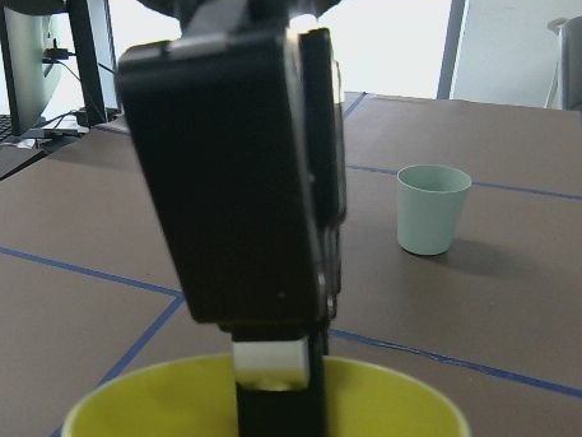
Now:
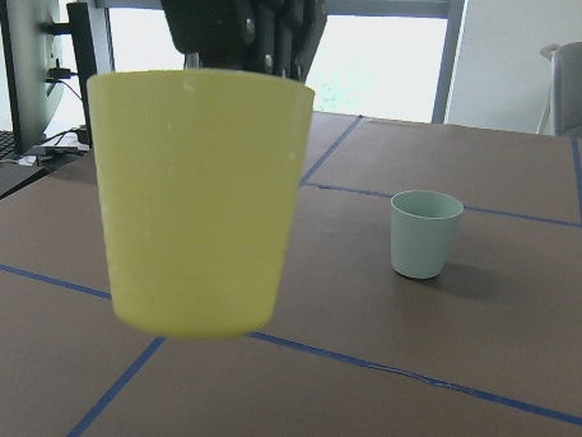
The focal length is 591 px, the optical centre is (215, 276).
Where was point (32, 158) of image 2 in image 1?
[31, 141]
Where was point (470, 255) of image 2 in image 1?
[478, 230]
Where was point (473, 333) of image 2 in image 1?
[482, 309]
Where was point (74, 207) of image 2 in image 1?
[73, 188]
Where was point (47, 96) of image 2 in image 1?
[45, 77]
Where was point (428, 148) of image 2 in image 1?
[434, 124]
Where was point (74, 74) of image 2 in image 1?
[72, 54]
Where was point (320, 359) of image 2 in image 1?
hidden
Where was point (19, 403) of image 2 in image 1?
[18, 386]
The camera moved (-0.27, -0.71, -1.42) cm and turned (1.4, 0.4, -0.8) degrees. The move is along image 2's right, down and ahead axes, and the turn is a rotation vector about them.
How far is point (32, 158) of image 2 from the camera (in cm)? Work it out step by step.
In image 1: (31, 141)
Lens distortion: small
Corrected for the turn = (31, 141) rotated by (-1.4, -0.4, 0.8) degrees = (29, 153)
Disparity in y = 153 - 158 = -5 px, too small to triangulate
Estimated depth ~ 124.3 cm
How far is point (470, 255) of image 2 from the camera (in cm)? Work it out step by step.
In image 1: (478, 230)
Lens distortion: small
Corrected for the turn = (478, 230) rotated by (-1.4, -0.4, 0.8) degrees = (473, 248)
Disparity in y = 248 - 255 = -7 px, too small to triangulate
Estimated depth ~ 72.7 cm
